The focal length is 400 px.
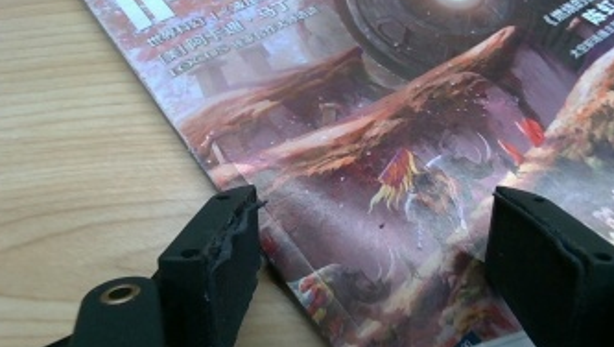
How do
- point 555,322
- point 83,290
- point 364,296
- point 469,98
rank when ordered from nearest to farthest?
point 555,322
point 364,296
point 83,290
point 469,98

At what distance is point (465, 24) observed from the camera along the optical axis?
0.167 meters

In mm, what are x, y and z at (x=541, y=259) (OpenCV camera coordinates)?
(46, 17, 75)

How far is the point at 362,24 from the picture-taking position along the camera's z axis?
0.549ft

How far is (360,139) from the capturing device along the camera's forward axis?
129 millimetres

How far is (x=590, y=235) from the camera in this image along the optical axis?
0.069 m

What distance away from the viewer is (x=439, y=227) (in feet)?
0.352

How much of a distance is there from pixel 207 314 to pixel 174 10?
0.464 feet

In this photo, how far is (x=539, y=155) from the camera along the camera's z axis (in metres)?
0.124

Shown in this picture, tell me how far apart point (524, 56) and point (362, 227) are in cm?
10.8

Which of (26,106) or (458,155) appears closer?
(458,155)

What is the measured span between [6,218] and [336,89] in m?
0.116

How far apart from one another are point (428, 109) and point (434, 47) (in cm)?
3.7

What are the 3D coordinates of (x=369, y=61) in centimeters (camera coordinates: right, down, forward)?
(2.5, -4.3, 15.6)

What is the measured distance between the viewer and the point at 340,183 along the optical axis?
117mm

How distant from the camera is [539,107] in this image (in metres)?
0.139

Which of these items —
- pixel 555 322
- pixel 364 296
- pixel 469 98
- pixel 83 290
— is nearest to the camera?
pixel 555 322

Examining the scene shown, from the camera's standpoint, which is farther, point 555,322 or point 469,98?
point 469,98

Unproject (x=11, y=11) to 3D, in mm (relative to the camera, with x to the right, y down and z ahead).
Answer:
(-122, -67, 177)

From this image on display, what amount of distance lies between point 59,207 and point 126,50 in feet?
0.211

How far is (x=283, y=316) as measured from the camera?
0.329 ft

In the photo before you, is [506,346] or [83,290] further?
[83,290]

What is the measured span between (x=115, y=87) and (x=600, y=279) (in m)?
0.163
